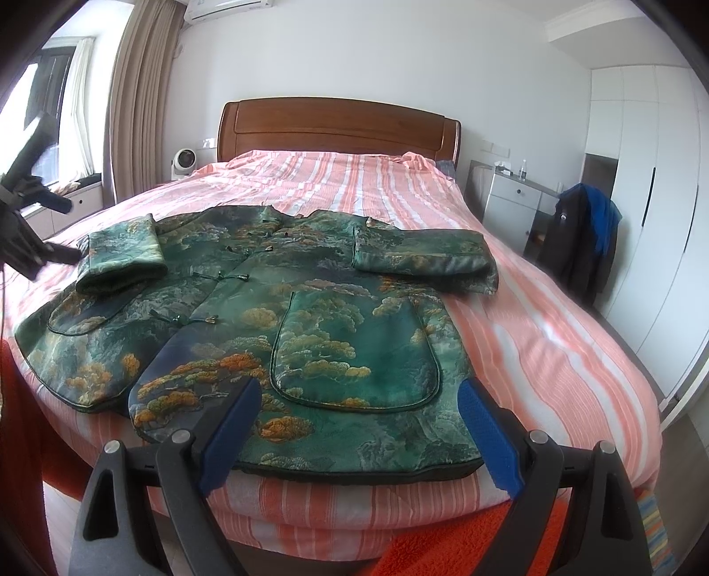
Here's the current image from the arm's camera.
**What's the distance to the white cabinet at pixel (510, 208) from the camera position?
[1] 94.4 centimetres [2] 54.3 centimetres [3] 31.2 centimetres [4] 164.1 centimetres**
[4] 164.1 centimetres

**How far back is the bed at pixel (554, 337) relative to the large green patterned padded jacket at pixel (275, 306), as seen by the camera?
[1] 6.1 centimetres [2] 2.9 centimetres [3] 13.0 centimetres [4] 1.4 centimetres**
[1] 6.1 centimetres

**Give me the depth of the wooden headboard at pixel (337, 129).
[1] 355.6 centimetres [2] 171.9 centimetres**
[2] 171.9 centimetres

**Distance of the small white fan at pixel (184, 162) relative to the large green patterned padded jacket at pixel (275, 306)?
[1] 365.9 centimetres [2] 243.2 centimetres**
[2] 243.2 centimetres

